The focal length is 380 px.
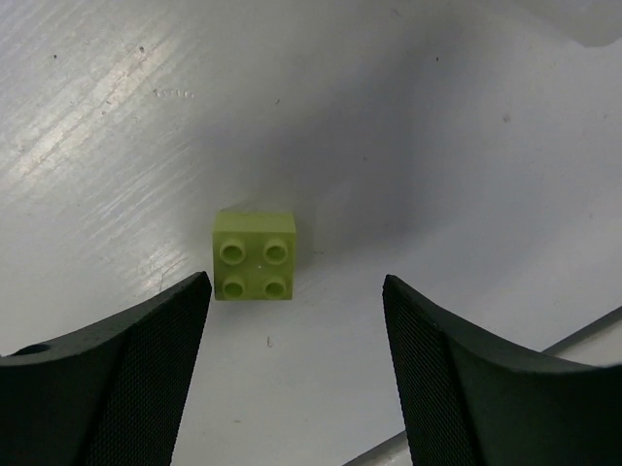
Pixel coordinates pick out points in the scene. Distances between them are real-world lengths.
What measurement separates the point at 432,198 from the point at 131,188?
122mm

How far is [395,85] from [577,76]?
0.072 meters

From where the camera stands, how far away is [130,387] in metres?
0.087

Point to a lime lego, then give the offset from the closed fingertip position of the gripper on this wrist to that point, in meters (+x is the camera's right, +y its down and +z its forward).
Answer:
(256,255), offset (-0.014, -0.010, -0.005)

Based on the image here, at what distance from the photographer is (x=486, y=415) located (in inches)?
2.56

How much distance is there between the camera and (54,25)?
0.121m

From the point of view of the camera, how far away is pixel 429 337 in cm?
9.5

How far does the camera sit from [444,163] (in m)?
0.155

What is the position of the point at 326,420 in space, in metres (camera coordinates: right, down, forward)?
(0.009, 0.105, 0.213)

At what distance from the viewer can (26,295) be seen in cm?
16.2

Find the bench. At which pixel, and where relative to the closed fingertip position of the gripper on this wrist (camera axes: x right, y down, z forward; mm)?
[467, 147], offset (70, -53, 3)

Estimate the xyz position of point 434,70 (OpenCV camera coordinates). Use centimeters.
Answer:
(4.6, -6.1, 13.9)

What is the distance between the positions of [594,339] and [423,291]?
10.7 centimetres

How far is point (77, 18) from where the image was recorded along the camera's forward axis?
12.1 cm

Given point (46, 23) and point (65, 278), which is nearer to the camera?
point (46, 23)

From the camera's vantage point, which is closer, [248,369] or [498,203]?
[498,203]

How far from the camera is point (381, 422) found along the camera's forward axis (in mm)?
219

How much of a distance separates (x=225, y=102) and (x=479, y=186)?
10.8 centimetres

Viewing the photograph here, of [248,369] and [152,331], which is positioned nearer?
[152,331]
